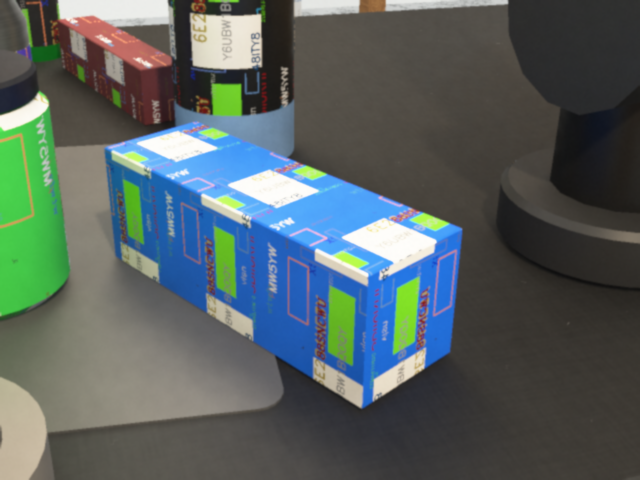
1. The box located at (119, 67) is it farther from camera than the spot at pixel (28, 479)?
Yes.
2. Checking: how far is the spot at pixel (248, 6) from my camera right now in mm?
565
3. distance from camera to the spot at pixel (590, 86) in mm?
444
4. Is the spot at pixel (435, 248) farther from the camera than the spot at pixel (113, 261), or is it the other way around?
spot at pixel (113, 261)
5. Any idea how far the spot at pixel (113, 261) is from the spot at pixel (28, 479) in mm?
204
